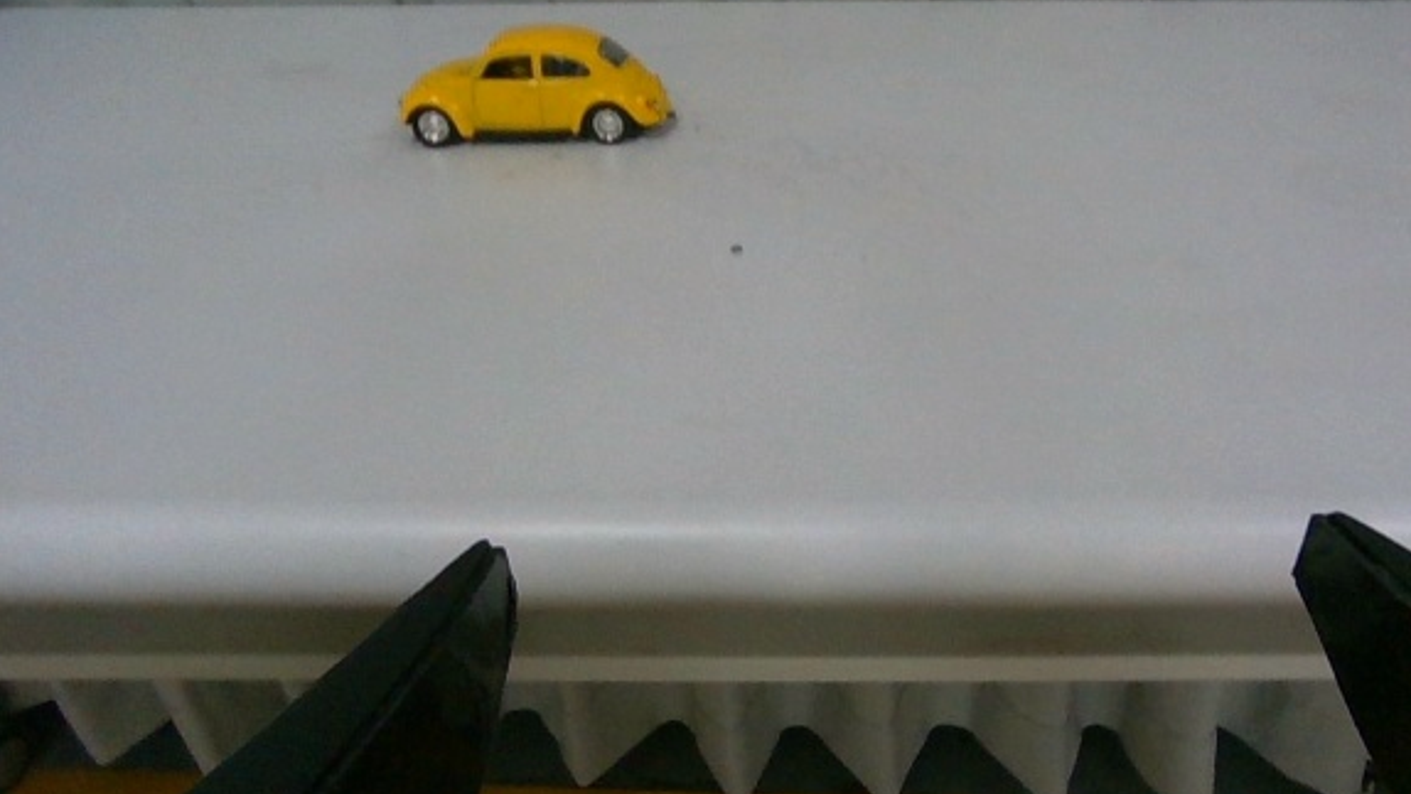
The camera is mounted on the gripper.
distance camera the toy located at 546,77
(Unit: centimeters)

The toy located at 546,77 appears at a camera distance of 45.6 centimeters.

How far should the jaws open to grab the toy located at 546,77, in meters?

A gripper closing on the toy located at 546,77 needs an opening of about 0.049 meters.

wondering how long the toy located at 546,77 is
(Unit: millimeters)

Tip to tip, the toy located at 546,77 measures about 119 millimeters.

